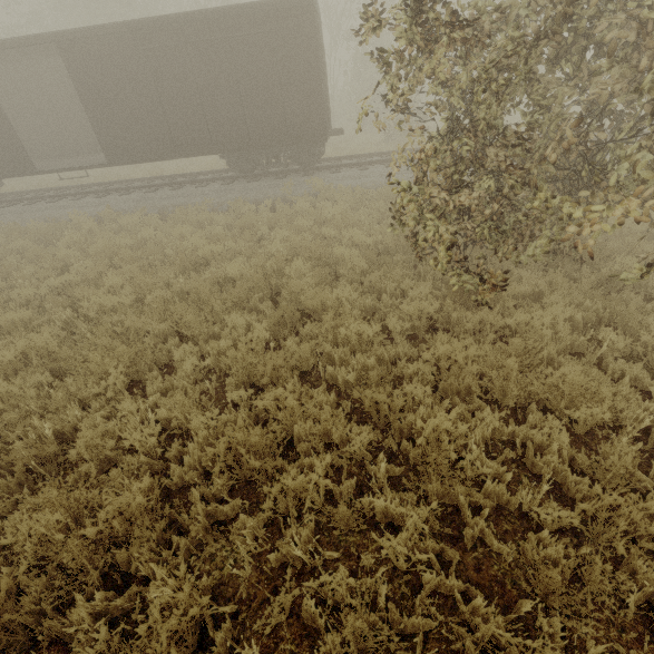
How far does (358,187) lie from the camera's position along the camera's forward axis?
1111 cm

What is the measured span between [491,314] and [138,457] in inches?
199

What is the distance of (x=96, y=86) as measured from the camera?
11820 millimetres

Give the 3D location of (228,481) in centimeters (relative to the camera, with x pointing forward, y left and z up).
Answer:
(395, 108, -172)

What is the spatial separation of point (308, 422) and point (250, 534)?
4.12ft

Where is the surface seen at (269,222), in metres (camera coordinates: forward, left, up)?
(10.60, 1.68, 3.07)

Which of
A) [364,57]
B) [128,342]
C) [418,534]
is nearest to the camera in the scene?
[418,534]

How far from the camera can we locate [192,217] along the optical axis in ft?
37.2

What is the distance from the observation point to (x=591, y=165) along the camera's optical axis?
4.71 m

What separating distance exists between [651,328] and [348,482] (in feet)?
15.0

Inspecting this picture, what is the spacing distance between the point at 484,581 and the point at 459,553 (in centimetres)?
27

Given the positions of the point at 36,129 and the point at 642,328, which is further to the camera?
the point at 36,129

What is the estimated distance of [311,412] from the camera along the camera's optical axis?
4.26 meters

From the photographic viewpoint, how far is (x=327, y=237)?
30.2 feet

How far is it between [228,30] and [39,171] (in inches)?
334

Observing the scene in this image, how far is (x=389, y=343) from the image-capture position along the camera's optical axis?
18.4 ft

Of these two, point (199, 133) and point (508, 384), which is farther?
point (199, 133)

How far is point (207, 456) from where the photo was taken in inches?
159

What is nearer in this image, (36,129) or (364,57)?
(36,129)

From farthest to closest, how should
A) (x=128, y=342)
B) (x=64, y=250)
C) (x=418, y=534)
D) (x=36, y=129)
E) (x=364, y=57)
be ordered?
(x=364, y=57)
(x=36, y=129)
(x=64, y=250)
(x=128, y=342)
(x=418, y=534)

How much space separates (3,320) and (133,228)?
5484mm

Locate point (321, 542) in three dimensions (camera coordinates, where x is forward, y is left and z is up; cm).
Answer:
(340, 5, -208)

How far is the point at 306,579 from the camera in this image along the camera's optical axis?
3152mm
